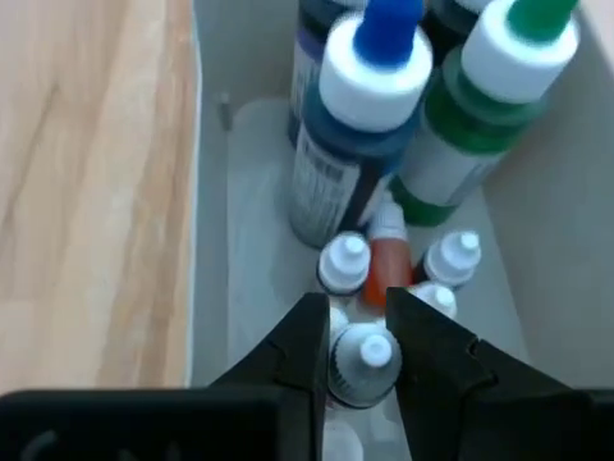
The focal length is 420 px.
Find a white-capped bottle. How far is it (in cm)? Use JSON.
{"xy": [449, 261], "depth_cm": 14.6}
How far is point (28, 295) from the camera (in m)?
0.164
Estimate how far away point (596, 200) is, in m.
0.136
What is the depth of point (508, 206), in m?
0.185
